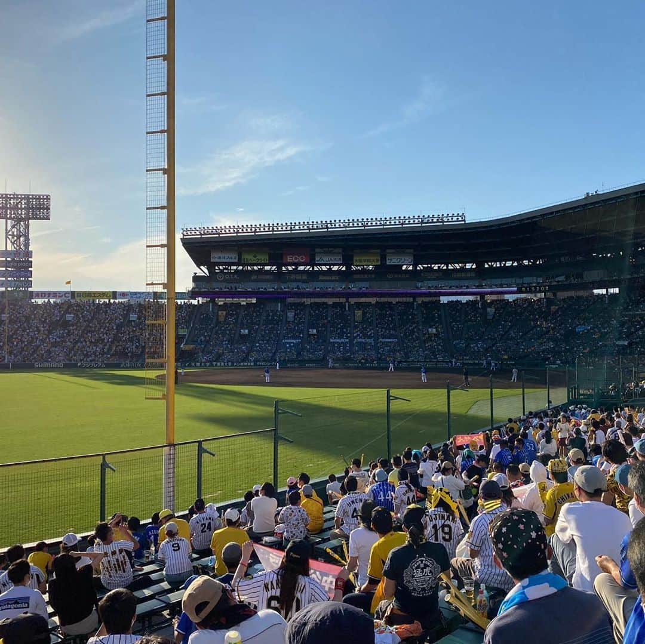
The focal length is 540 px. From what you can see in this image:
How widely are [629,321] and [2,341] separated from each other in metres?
72.5

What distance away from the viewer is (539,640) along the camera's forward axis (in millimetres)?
2363

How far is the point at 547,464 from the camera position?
343 inches

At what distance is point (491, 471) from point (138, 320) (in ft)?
235

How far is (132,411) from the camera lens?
86.9 ft

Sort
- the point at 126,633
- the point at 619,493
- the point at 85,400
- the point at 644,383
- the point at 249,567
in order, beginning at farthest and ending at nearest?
the point at 85,400, the point at 644,383, the point at 249,567, the point at 619,493, the point at 126,633

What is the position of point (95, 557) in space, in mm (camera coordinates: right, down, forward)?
(-2798, 2904, 6613)

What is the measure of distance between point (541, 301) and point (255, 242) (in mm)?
34159

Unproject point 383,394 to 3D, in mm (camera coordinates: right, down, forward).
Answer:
(3752, 4510, 33250)

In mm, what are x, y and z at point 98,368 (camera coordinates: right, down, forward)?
(-24905, 5187, 59812)

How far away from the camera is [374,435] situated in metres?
19.8

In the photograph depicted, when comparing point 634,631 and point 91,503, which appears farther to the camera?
point 91,503

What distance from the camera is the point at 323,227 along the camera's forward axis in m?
62.9

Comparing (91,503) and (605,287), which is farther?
(605,287)

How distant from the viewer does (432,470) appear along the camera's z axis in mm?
10641

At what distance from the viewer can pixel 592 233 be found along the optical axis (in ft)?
156

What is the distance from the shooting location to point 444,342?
61844 millimetres

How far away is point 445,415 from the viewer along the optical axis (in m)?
24.1

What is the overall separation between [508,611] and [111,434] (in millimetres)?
19913

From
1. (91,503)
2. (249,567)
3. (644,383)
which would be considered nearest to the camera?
(249,567)

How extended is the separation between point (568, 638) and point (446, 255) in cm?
6464

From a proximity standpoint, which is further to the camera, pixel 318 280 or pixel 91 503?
pixel 318 280

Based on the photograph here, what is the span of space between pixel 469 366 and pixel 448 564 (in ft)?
169
